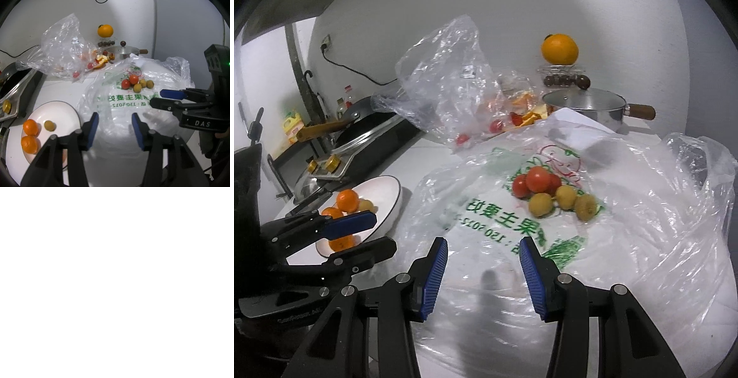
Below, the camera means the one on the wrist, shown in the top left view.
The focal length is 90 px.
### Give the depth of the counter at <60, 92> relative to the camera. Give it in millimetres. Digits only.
268

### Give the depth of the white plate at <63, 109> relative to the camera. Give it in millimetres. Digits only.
183

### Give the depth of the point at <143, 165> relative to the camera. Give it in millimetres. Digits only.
110

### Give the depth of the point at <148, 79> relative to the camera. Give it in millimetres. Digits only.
275

